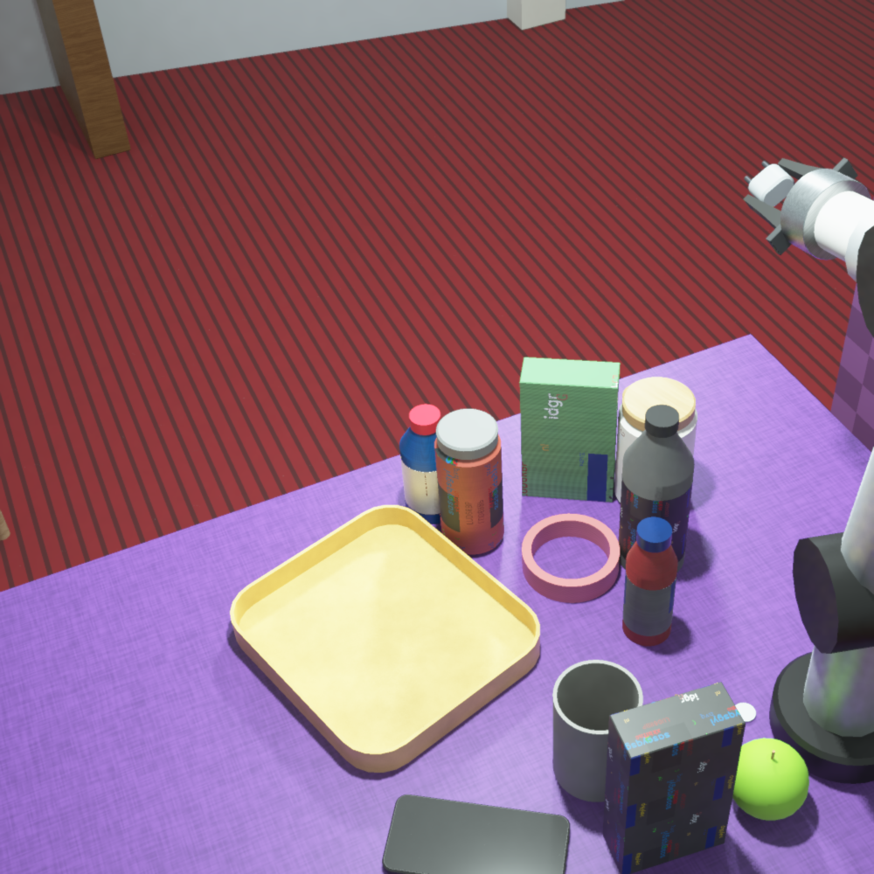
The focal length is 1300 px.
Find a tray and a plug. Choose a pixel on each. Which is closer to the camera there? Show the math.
Tray: at (385, 635), depth ~ 121.2 cm
Plug: at (770, 184), depth ~ 107.7 cm
Depths: 107.7 < 121.2
Closer to the camera: plug
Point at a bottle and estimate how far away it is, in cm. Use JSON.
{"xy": [421, 463], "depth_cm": 125.8}
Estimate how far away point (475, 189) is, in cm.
324.2
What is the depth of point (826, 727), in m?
1.071
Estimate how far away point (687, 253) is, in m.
2.989
